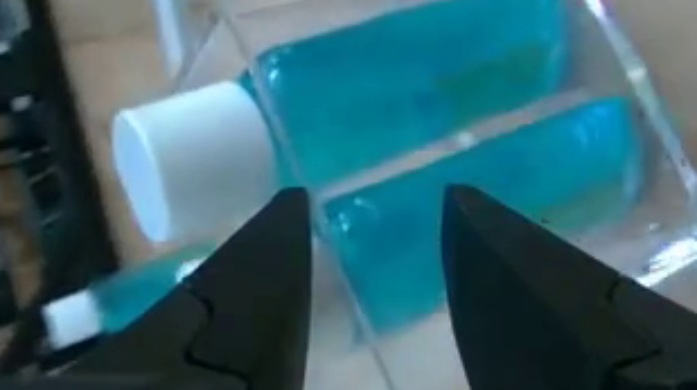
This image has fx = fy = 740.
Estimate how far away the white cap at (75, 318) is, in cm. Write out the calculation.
Real span ≈ 2.7 cm
Edges: (47, 328), (100, 310)
Apparent span = √((100 − 47)² + (328 − 310)²) = 56 px
Distance from the camera = focal length × real span ÷ apparent span = 740 × 2.7 ÷ 56 = 35.7 cm
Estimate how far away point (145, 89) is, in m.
0.424
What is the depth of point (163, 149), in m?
0.146
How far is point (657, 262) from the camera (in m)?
0.145
